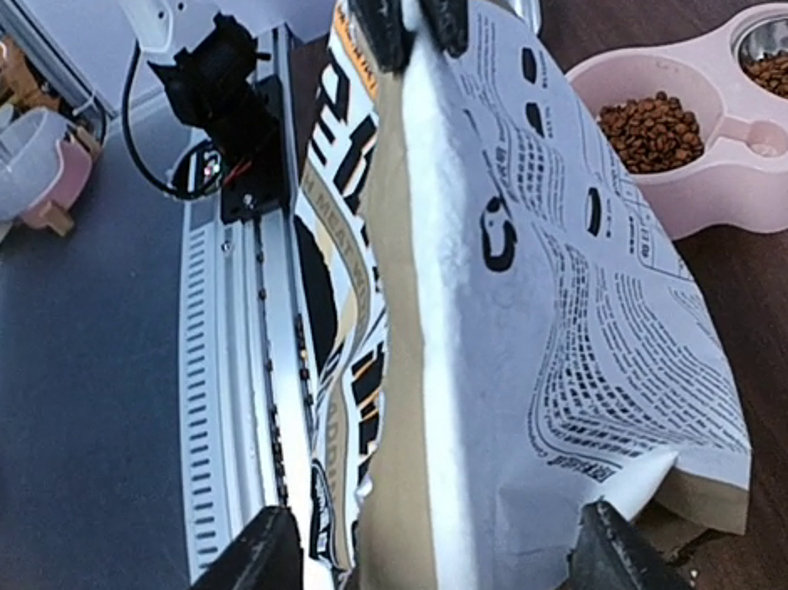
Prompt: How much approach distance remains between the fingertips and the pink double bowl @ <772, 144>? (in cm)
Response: 27.0 centimetres

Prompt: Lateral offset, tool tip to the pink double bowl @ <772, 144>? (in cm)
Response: right 23.2 centimetres

